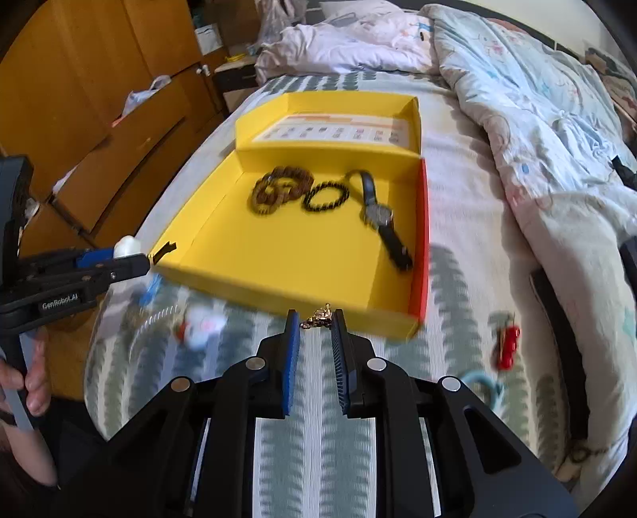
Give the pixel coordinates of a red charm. (507, 346)
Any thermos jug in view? no
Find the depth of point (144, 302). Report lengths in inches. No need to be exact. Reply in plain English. It's about 12 inches away.
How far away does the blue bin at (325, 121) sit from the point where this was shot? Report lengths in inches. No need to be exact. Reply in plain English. I don't see any blue bin in this image.
